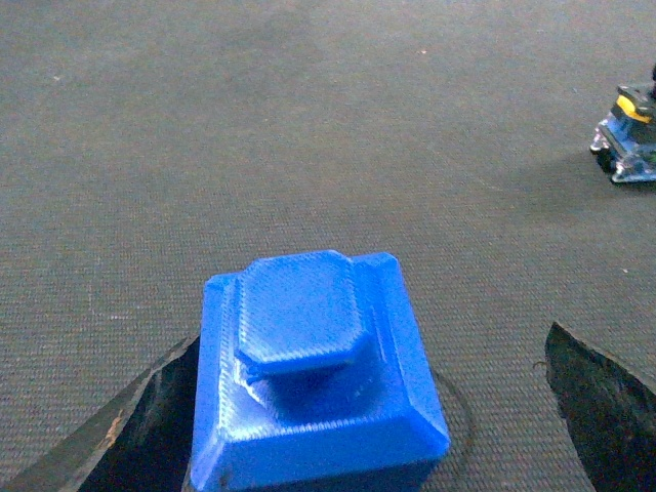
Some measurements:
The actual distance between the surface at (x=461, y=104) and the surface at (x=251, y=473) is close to 265 mm.
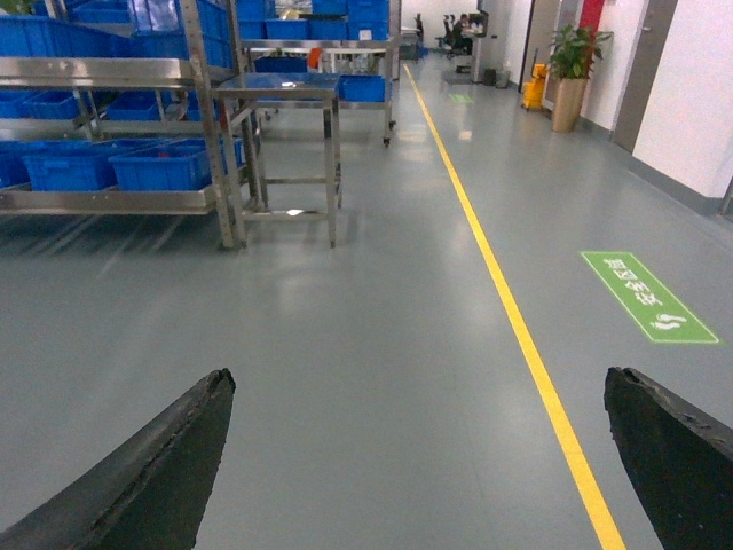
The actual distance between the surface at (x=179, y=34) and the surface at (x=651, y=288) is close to 2490 mm.
